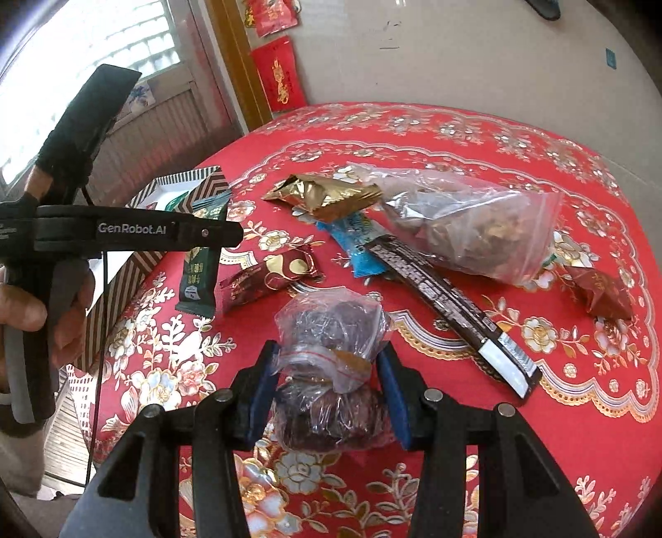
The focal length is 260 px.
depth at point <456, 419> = 0.061 meters
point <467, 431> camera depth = 0.061 meters
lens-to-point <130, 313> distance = 0.216 meters
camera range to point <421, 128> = 0.360 meters
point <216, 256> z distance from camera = 0.163 meters
